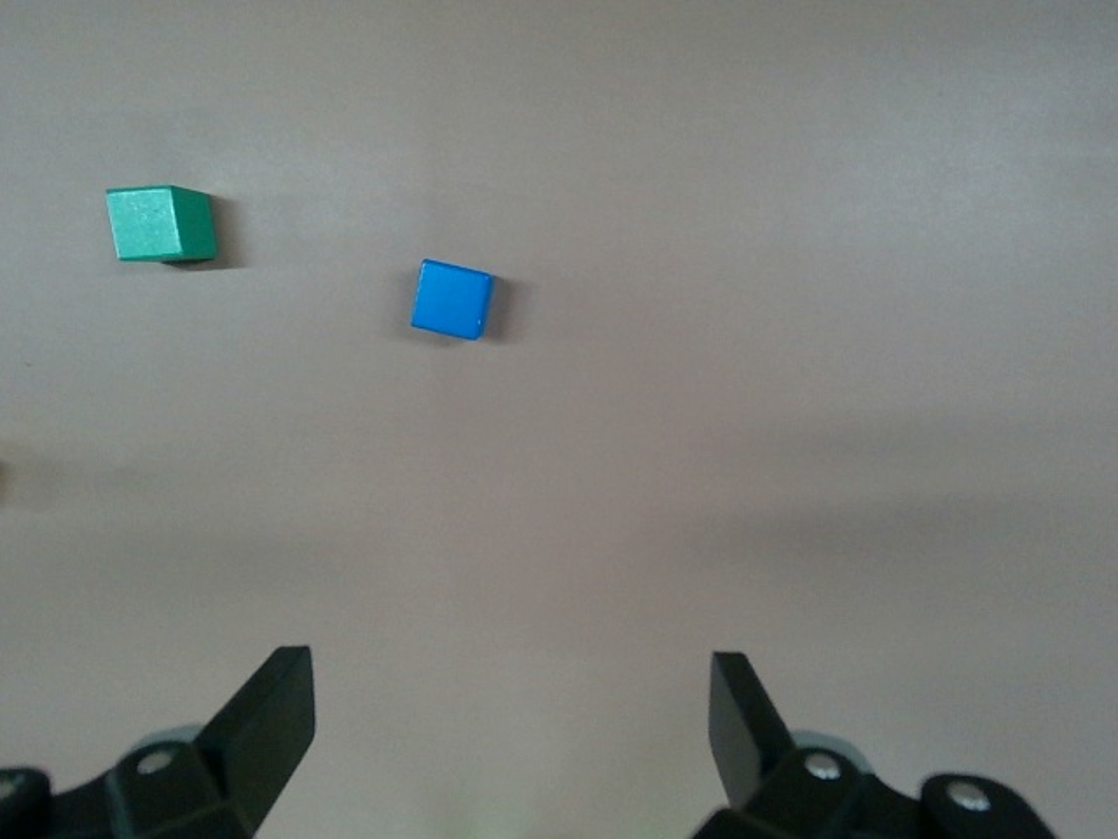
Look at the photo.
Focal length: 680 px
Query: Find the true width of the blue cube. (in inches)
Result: 2.2 inches
